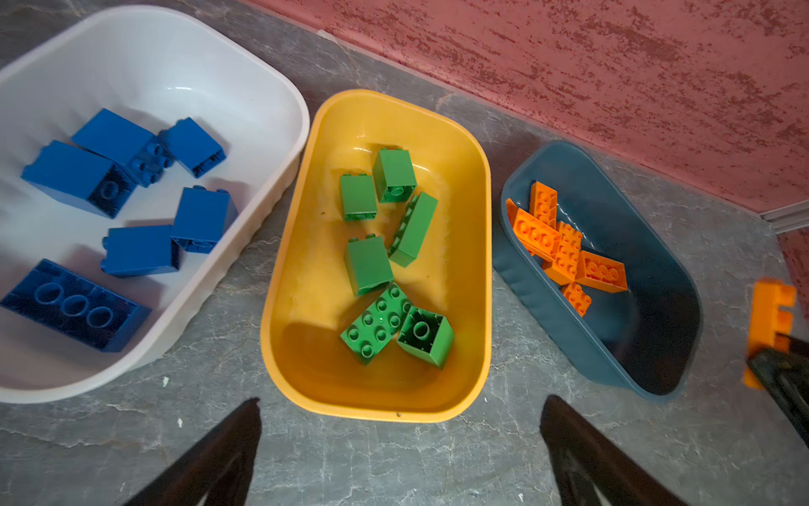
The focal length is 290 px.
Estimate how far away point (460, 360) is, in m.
0.238
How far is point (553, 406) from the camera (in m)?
0.089
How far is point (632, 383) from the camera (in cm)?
24.7
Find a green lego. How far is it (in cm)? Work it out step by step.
Position in the image: (408, 239)
Edges: (397, 264), (428, 194)
Size in the image = sqrt((428 - 397)**2 + (264 - 194)**2) = 77 px
Real size ~ 6.9 cm
Depth = focal length * real size / size in the image = 290 * 6.9 / 77 = 26.0 cm
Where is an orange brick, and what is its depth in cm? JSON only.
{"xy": [599, 273], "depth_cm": 33.5}
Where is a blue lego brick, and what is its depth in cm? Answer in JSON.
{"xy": [77, 311], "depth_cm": 19.2}
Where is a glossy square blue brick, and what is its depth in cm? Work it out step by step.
Position in the image: (141, 248)
Edges: (137, 227), (140, 275)
Size in the image = sqrt((140 - 137)**2 + (275 - 227)**2) = 48 px
Real size ~ 3.4 cm
Depth = focal length * real size / size in the image = 290 * 3.4 / 48 = 20.5 cm
